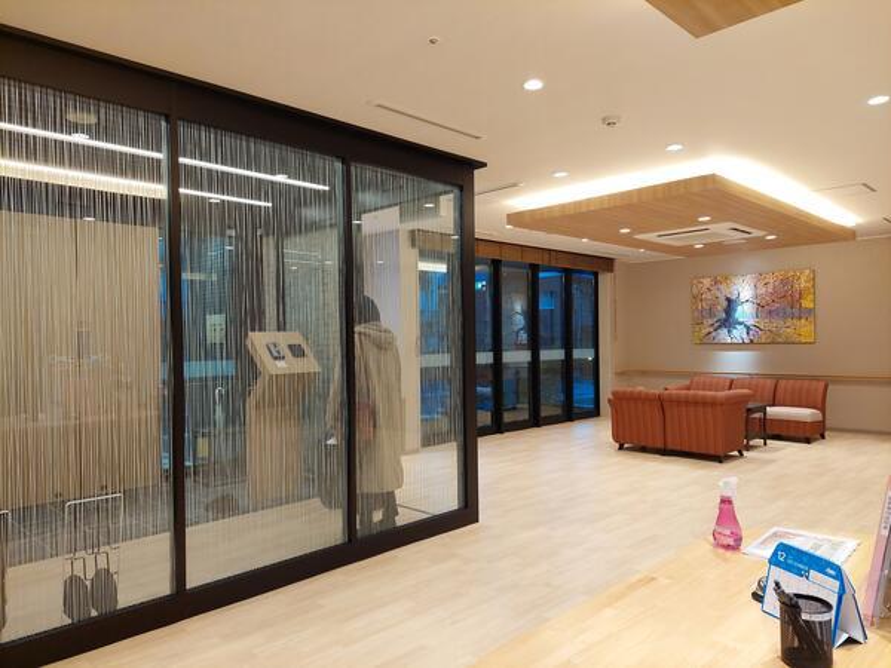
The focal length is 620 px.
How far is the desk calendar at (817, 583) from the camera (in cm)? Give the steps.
Edges: (763, 585), (867, 635)
Real size ~ 23.3 cm
Size in pixels = sqrt((867 - 763)**2 + (635 - 585)**2) = 115 px
Depth = focal length * real size / size in pixels = 620 * 23.3 / 115 = 125.6 cm
